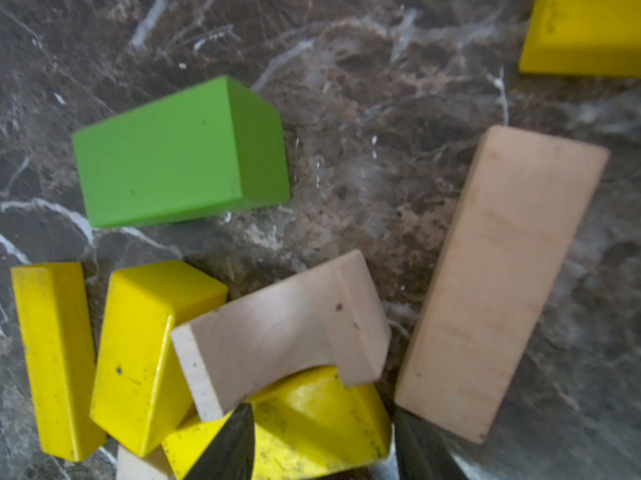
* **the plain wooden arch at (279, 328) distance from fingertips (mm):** 31
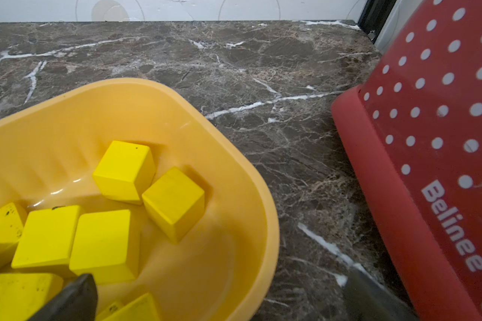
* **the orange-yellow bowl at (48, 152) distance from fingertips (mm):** 152
